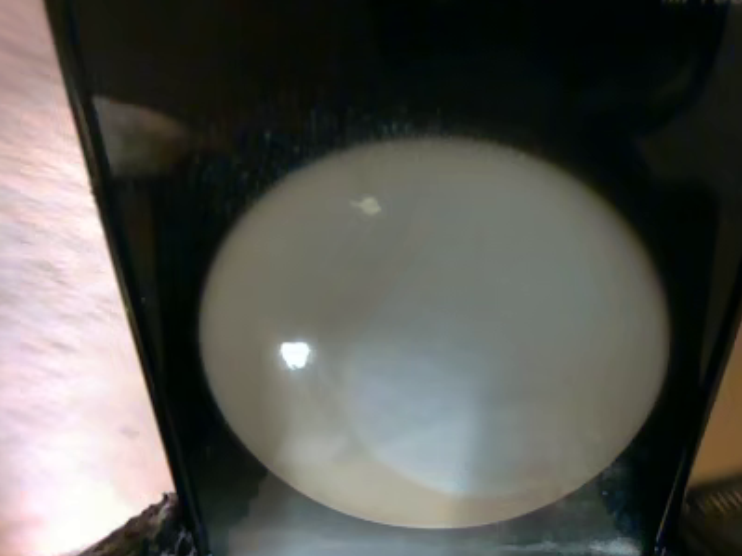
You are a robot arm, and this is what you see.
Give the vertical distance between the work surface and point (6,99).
0.0cm.
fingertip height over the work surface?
10.5cm.
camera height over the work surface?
11.5cm.
